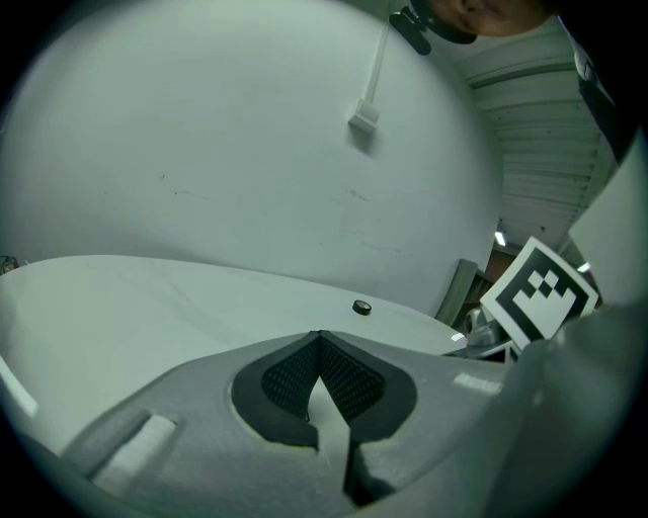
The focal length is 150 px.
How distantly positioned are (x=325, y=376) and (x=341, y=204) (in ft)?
1.549

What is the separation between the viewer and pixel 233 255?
16.31 inches

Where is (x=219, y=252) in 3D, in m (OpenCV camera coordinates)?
(-0.300, -0.013, 0.398)

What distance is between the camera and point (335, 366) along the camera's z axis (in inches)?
3.31

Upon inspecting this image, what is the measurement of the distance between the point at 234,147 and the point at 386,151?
0.511 meters

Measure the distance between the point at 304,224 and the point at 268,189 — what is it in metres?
0.145

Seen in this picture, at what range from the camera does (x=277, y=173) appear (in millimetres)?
395

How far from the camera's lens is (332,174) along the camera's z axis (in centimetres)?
44.6

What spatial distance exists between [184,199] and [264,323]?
1.314ft

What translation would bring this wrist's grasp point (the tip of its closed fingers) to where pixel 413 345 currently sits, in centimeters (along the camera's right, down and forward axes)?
(20.4, 15.2, 18.4)

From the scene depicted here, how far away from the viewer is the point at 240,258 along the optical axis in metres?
0.423

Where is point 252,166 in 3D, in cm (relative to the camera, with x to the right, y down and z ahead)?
(-19.2, -25.2, 36.7)

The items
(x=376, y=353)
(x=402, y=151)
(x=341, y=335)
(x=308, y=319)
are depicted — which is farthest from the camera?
(x=402, y=151)

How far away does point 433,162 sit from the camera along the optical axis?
0.573m

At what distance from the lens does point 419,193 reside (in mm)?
587

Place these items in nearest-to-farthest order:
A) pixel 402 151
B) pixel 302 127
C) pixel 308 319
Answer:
pixel 308 319 → pixel 302 127 → pixel 402 151

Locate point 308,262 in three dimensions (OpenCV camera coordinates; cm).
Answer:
(-4.5, 1.8, 49.9)

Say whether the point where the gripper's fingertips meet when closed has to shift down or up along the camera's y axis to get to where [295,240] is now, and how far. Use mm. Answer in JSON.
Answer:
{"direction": "up", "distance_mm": 105}

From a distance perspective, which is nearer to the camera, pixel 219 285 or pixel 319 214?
pixel 219 285

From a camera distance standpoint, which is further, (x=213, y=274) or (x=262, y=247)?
(x=262, y=247)

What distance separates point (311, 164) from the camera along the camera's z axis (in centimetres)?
41.7

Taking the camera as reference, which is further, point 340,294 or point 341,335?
point 340,294

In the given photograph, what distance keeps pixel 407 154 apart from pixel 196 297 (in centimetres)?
82.5

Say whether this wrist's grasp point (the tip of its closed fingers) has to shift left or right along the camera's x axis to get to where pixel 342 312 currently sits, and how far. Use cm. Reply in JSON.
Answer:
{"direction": "right", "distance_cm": 4.5}

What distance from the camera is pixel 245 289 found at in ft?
1.098

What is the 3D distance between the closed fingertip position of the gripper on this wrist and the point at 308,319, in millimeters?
213

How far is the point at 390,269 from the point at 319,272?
331 millimetres
